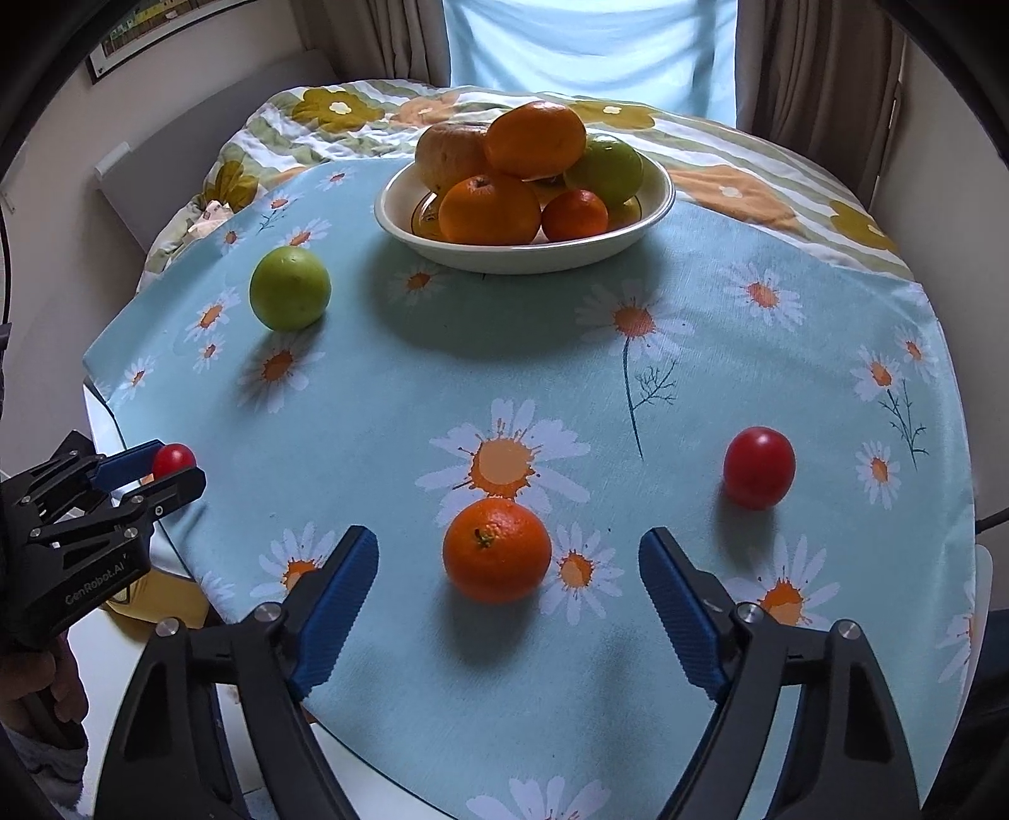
In 'the green apple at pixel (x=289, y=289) is ___ the camera than the small red tomato at pixel (x=758, y=471)', which phrase, closer to or farther from, would make the sentence right?
farther from
Suppose you trimmed away the left half of the picture. Would most of the green apple remain?
no
Which way would a fan aimed from the green apple at the small red tomato at pixel (x=758, y=471) push the air, left or right as seen by the camera?
right
Suppose the big orange at pixel (x=495, y=553) is centered in the frame; which way should the camera turn to center the small red tomato at pixel (x=758, y=471) instead, right or left?
right
Which is safer from a crop that removes the bottom part of the photo, the big orange at pixel (x=495, y=553) or the green apple?
the green apple
